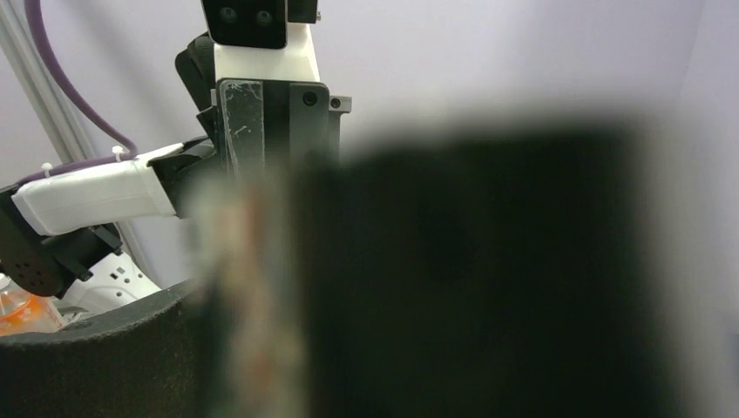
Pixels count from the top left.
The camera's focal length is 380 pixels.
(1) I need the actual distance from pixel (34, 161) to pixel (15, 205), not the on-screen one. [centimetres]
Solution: ~35.3 cm
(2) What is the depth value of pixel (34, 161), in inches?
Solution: About 24.9 in from the camera.
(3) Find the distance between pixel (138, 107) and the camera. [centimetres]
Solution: Somewhere near 61.4 cm.
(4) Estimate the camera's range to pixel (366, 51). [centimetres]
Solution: About 60.1 cm from the camera.
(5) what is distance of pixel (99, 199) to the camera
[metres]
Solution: Roughly 0.356 m from the viewpoint.
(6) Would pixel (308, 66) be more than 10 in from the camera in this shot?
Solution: no
